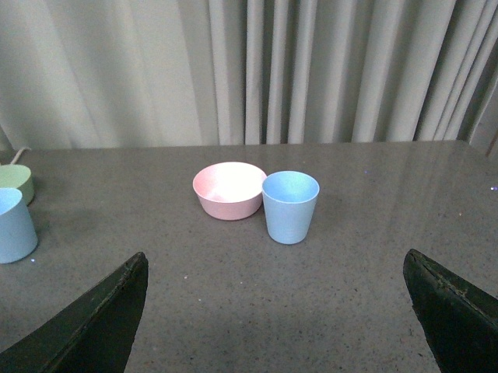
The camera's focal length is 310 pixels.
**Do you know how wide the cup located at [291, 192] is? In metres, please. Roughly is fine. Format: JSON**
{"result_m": 0.07}

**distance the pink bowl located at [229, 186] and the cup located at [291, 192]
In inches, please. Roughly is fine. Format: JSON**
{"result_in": 5}

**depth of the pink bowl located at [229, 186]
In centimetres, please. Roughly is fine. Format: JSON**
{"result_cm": 55}

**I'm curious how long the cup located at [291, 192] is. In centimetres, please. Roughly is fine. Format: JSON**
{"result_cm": 10}

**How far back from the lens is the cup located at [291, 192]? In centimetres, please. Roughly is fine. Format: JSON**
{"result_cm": 46}

